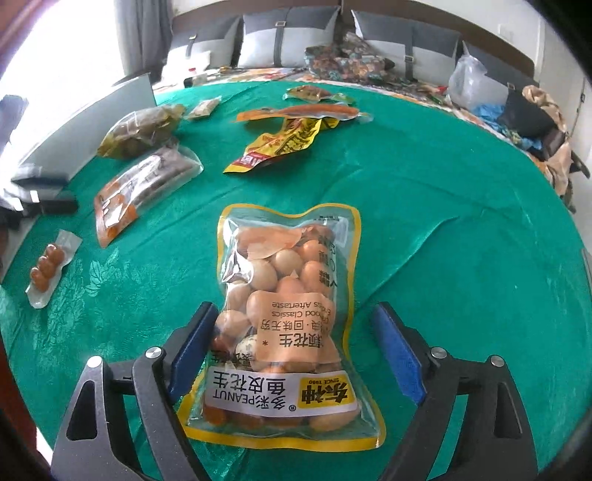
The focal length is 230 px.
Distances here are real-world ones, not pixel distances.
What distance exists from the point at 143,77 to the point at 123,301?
0.461 meters

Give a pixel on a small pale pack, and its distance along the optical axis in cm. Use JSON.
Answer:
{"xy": [204, 109], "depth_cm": 28.5}

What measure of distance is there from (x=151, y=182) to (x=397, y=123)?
1.032 feet

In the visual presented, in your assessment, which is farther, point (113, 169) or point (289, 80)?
point (289, 80)

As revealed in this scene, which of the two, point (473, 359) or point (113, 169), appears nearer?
point (473, 359)

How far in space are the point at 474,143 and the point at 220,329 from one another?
424mm

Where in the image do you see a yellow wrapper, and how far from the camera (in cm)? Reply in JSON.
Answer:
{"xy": [281, 144], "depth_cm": 19.0}

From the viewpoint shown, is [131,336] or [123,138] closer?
[131,336]

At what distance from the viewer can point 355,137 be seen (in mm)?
228

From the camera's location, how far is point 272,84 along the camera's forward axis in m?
0.411

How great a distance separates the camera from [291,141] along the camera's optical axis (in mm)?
194

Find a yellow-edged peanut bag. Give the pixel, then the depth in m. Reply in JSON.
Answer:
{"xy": [289, 318], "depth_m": 0.086}

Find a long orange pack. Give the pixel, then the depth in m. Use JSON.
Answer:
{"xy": [303, 113], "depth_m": 0.235}

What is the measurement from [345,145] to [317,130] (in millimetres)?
32

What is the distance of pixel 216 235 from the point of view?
14.5cm

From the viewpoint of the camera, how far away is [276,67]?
0.916 metres

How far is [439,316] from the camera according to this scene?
0.106 metres

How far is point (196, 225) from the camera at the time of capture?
15.2 cm

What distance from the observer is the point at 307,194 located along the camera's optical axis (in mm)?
169

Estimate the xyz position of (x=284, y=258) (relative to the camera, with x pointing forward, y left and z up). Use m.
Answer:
(0.103, 0.004, -0.006)

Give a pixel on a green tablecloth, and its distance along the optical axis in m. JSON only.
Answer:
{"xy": [444, 229], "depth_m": 0.145}

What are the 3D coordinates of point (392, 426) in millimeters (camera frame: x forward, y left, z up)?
(74, -46, -84)
